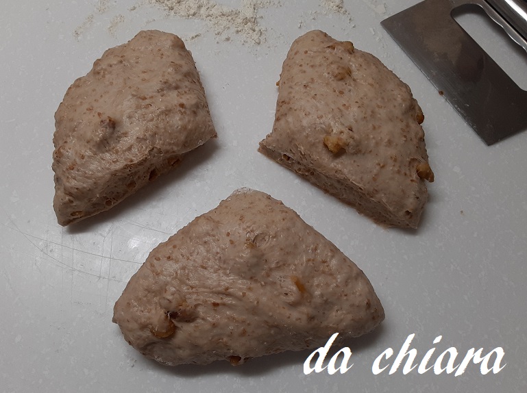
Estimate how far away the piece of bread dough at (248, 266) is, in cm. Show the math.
Edges: (113, 307), (383, 307)
Real size: about 16.1 cm
Size in pixels = 383 - 113 = 270 px
Focal length: about 410 px
Distance = focal length * real size / size in pixels = 410 * 16.1 / 270 = 24.4 cm
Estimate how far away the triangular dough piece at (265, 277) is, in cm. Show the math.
Edges: (114, 306), (384, 308)
Real size: about 16.1 cm
Size in pixels = sqrt((384 - 114)^2 + (308 - 306)^2) = 270 px
Distance = focal length * real size / size in pixels = 410 * 16.1 / 270 = 24.4 cm
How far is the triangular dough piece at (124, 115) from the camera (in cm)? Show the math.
Edges: (51, 168), (196, 68)
Real size: about 12.6 cm
Size in pixels = sqrt((196 - 51)^2 + (168 - 68)^2) = 176 px
Distance = focal length * real size / size in pixels = 410 * 12.6 / 176 = 29.4 cm
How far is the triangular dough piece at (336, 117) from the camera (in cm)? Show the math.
Edges: (276, 83), (433, 175)
Real size: about 13.0 cm
Size in pixels = sqrt((433 - 276)^2 + (175 - 83)^2) = 182 px
Distance = focal length * real size / size in pixels = 410 * 13.0 / 182 = 29.3 cm
